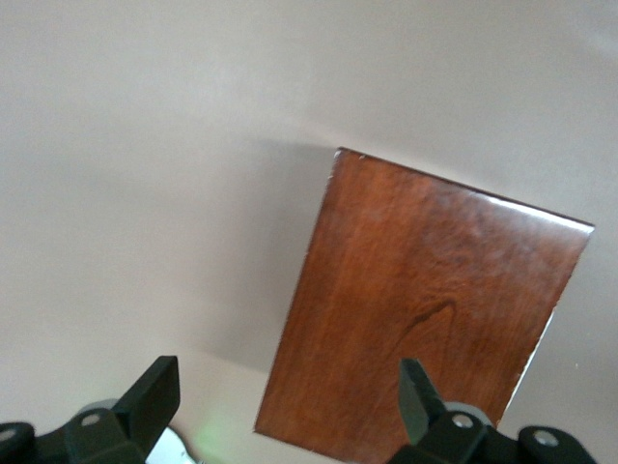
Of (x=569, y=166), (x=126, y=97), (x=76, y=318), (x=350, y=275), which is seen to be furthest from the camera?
(x=76, y=318)

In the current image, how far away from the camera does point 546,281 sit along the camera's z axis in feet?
1.216

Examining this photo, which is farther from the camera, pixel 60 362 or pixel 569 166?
pixel 60 362

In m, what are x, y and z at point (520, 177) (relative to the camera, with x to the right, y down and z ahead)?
(0.310, -0.087, 0.551)

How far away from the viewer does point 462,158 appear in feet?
1.819

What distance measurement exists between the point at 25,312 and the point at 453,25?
86.9cm

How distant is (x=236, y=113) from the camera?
0.575 m

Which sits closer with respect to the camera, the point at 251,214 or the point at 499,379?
the point at 499,379

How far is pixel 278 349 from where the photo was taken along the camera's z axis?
1.365ft

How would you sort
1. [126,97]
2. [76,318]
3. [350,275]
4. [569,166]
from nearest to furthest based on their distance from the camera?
1. [350,275]
2. [569,166]
3. [126,97]
4. [76,318]

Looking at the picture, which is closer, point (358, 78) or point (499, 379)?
point (499, 379)

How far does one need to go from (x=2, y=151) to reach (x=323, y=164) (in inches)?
21.45

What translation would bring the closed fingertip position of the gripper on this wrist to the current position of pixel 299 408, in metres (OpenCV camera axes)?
(-0.004, 0.135, 0.263)

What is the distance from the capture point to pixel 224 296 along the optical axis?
0.641 m

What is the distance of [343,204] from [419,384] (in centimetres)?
26.1

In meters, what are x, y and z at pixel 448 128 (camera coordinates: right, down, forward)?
(0.200, -0.159, 0.548)

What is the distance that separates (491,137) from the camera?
0.544 metres

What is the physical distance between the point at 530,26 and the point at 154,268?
26.84 inches

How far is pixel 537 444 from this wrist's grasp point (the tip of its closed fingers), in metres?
0.098

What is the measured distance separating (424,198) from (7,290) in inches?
29.79

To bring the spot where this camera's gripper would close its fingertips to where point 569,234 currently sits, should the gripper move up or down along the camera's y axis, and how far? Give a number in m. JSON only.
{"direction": "up", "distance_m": 0.064}

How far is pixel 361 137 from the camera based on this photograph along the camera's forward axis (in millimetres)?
563

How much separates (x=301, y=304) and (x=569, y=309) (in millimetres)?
458

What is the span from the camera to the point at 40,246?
65.9cm

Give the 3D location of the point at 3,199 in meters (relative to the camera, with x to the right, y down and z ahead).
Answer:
(-0.539, -0.064, 0.648)

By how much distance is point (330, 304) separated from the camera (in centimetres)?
39.8

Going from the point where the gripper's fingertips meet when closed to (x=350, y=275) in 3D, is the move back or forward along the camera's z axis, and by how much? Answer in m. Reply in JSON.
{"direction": "forward", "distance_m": 0.226}
